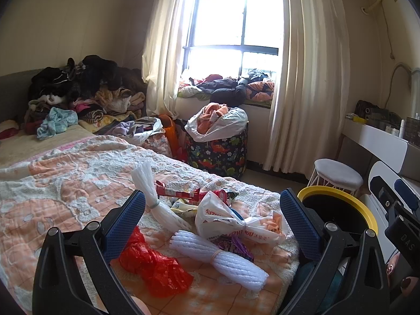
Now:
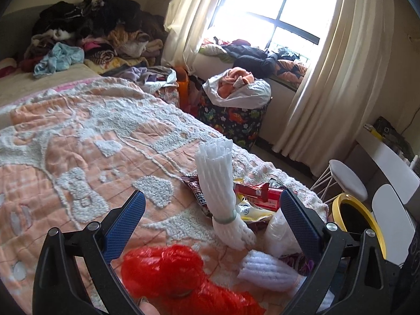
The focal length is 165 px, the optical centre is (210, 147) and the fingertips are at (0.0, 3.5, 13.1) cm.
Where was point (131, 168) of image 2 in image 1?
[115, 193]
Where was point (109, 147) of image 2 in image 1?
[102, 183]
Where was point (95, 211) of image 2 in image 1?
[92, 216]
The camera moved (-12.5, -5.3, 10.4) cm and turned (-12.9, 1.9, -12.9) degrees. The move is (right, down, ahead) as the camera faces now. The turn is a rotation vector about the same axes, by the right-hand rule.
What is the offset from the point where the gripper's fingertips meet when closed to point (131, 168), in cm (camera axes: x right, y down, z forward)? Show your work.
In image 1: (115, 193)
Lens distortion: too large to triangulate
Depth by eye ≈ 23.3 cm
Right of the camera ≈ -12.2 cm
Down from the camera ≈ 3.2 cm
Offset = (right, down, depth) − fingertips = (-12.2, 3.2, 23.3) − (0.0, 3.5, 13.1) = (-12.2, -0.3, 10.2) cm
Between the fingers? no
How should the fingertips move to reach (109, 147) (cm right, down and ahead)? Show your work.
In image 1: (102, 183)
Lens distortion: too large to triangulate
Depth by eye ≈ 25.3 cm
Right of the camera ≈ -17.8 cm
Down from the camera ≈ -0.1 cm
Offset = (right, down, depth) − fingertips = (-17.8, -0.1, 25.3) − (0.0, 3.5, 13.1) = (-17.8, -3.6, 12.2) cm
Between the fingers? no
